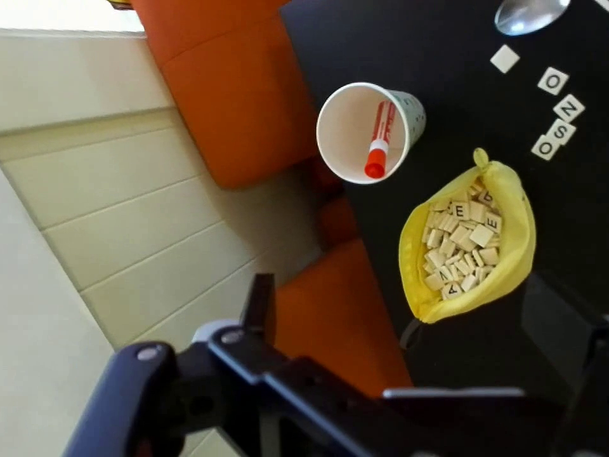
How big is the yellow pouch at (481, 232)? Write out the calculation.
Physical span ≈ 16.8 cm
Opposite edges: (408, 303), (524, 191)
Span in the image = √((524 - 408)² + (303 - 191)²) = 161 px
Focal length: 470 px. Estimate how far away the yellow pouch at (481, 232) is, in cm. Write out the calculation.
Distance from the camera = focal length · physical span / span in the image = 470 · 16.8 / 161 = 49.0 cm
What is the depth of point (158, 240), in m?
0.650
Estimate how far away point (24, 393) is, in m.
0.456
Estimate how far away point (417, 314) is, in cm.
50.6
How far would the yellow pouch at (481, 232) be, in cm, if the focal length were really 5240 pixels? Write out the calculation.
Distance from the camera = focal length · physical span / span in the image = 5240 · 16.8 / 161 = 546.8 cm
